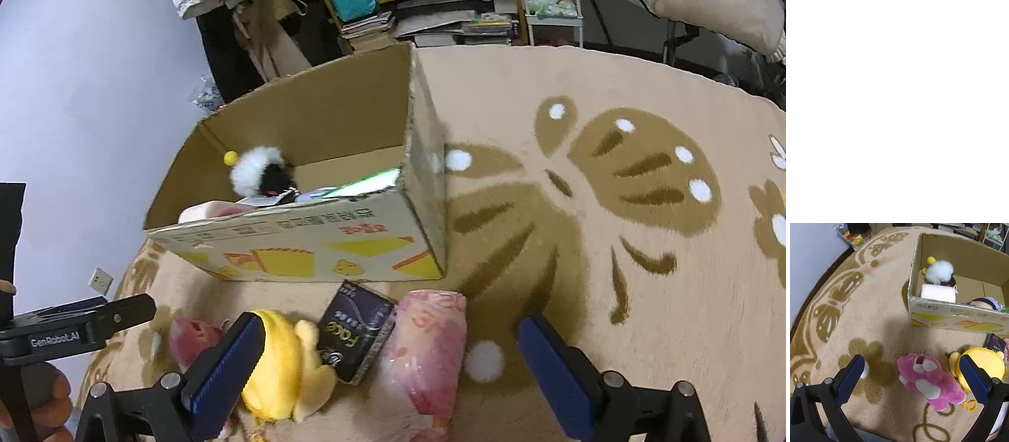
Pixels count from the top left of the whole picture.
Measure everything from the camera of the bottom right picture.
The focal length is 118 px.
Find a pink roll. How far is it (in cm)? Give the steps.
Pixel: (938, 293)
Edge pixels: (920, 290), (955, 295)
Span in the image = √((955 - 920)² + (295 - 290)²) = 35 px
Physical span ≈ 5.0 cm
Depth = focal length × physical span / span in the image = 118 × 5.0 / 35 = 16.9 cm
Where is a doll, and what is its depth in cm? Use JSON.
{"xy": [986, 303], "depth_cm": 17.6}
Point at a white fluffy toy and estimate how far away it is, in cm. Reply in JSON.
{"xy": [939, 271], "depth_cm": 20.8}
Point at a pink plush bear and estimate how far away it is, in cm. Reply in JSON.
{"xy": [929, 381], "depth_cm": 15.2}
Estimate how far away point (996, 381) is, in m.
0.06
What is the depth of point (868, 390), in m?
0.18
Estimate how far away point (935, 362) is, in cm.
14.9
